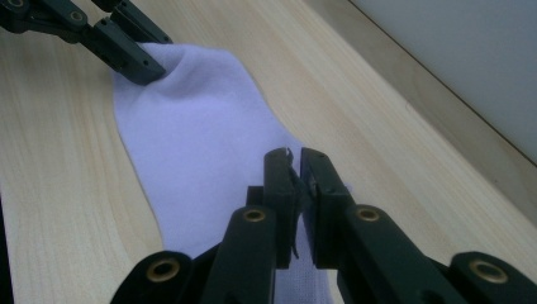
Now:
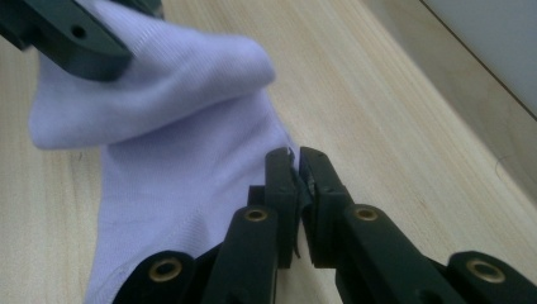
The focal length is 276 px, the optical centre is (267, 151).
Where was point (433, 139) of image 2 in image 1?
[362, 91]
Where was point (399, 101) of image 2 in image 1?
[337, 68]
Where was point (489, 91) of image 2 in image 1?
[400, 58]
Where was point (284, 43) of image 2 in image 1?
[251, 34]
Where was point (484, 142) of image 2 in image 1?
[397, 90]
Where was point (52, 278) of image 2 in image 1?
[88, 201]
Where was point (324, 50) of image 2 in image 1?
[281, 37]
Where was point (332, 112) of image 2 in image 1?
[289, 78]
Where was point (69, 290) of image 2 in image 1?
[102, 208]
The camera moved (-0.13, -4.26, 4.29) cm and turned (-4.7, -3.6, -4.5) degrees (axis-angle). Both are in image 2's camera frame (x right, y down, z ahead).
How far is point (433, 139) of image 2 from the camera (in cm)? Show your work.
Match in image 1: (362, 91)
Lens distortion: small
Corrected for the turn = (362, 91) rotated by (4.7, 3.6, 4.5) degrees = (390, 74)
Parallax in y = 74 - 139 = -65 px
Pixels from centre = 74 - 151 = -77 px
Depth = (focal length * move down - pixels from centre * move ahead) / parallax = (276 * (-4.26) - (-77) * 4.29) / (-65) = (-1175.76 - (-330.33)) / (-65) = -845.43 / (-65) = 13.0 cm
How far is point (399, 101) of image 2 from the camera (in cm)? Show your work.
Match in image 1: (337, 68)
Lens distortion: small
Corrected for the turn = (337, 68) rotated by (4.7, 3.6, 4.5) degrees = (366, 48)
Parallax in y = 48 - 101 = -53 px
Pixels from centre = 48 - 151 = -103 px
Depth = (focal length * move down - pixels from centre * move ahead) / parallax = (276 * (-4.26) - (-103) * 4.29) / (-53) = (-1175.76 - (-441.87)) / (-53) = -733.89 / (-53) = 13.8 cm
